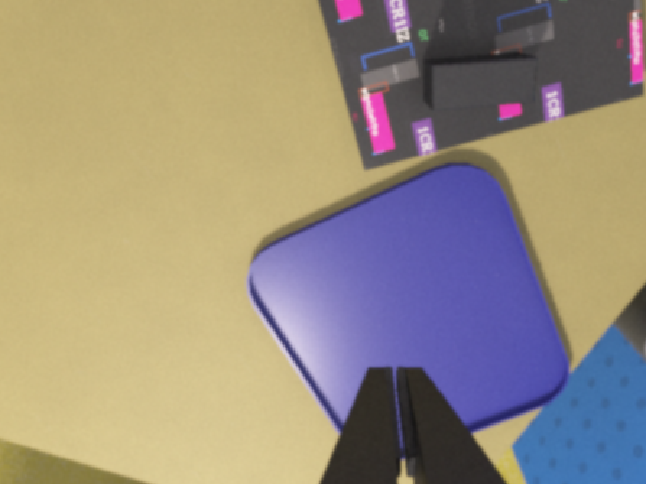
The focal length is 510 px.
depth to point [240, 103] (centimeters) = 39.4
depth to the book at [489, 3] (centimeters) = 34.6
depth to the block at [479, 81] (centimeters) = 33.2
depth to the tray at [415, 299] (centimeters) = 46.4
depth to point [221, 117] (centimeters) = 39.9
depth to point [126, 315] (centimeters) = 47.9
